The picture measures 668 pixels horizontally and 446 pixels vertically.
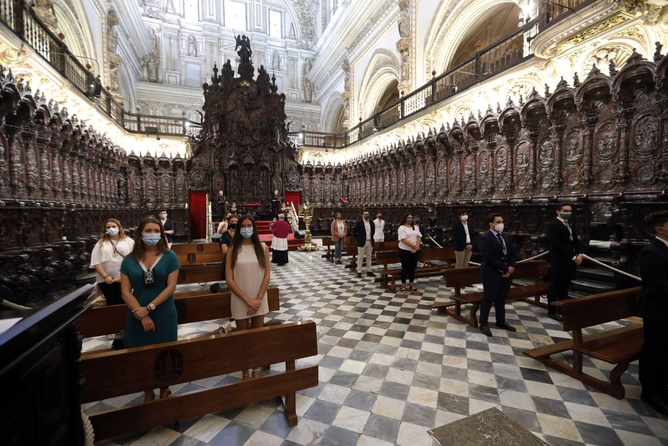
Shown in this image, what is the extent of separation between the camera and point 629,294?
10.1ft

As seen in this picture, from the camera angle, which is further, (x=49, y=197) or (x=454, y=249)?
(x=49, y=197)

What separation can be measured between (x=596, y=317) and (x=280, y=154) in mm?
17608

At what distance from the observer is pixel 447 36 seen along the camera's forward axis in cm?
1239

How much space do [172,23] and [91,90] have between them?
16.5 meters

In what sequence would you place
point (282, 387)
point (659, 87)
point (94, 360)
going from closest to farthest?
1. point (94, 360)
2. point (282, 387)
3. point (659, 87)

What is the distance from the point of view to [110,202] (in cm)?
1312

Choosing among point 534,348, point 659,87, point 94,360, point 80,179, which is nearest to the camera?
point 94,360

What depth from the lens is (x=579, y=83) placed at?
656 centimetres

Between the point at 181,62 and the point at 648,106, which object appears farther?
the point at 181,62

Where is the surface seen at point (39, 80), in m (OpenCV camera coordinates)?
(-8.10, -3.91, 7.94)

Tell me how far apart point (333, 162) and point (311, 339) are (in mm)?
18958

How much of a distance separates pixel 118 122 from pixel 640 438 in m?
19.7

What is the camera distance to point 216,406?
209cm

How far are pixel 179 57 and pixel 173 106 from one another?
4283mm

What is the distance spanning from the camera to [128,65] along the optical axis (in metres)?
19.9

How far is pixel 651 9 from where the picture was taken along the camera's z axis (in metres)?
5.24

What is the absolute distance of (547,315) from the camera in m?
4.61

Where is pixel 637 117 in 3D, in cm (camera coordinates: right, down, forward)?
(607, -212, 579)

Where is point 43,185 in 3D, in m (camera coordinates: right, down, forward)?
(-7.76, -1.01, 7.71)

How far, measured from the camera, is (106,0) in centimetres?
1485

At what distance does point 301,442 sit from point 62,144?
11.1 m

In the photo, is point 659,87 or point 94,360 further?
point 659,87
